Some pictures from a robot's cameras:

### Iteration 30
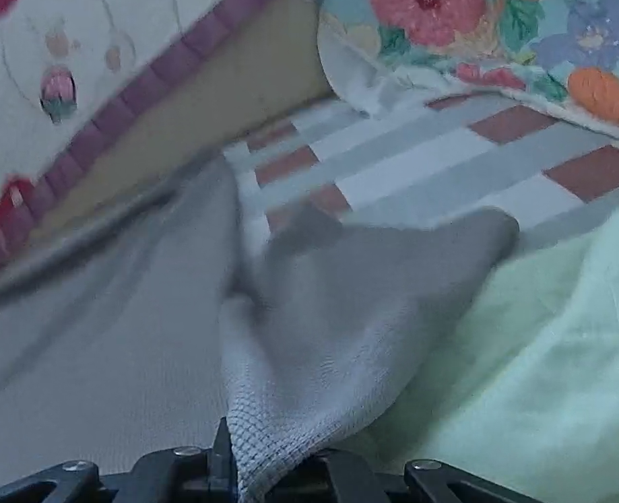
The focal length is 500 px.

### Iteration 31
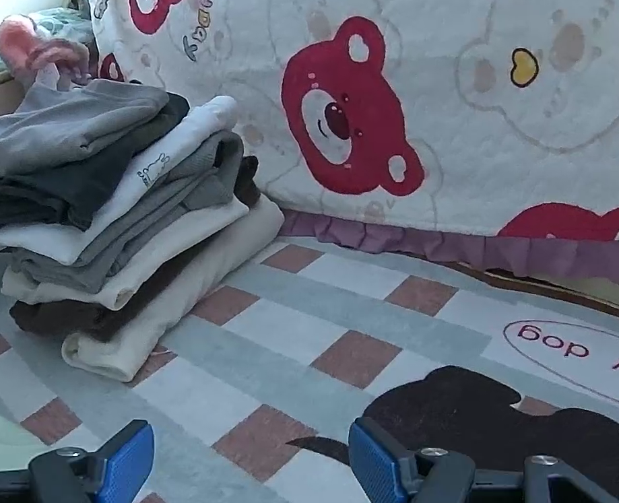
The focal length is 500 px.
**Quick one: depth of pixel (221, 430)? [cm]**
42.3

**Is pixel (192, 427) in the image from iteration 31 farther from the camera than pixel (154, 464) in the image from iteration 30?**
Yep

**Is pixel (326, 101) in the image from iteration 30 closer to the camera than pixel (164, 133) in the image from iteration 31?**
Nope

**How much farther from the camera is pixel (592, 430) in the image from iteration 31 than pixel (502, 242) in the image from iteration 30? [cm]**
10.0

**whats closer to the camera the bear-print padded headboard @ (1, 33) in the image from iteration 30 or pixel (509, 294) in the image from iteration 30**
pixel (509, 294) in the image from iteration 30

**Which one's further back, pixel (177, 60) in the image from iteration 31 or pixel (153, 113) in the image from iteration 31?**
pixel (177, 60) in the image from iteration 31

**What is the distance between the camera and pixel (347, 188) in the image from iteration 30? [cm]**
42.5

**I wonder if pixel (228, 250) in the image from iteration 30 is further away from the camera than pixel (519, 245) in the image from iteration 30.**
Yep

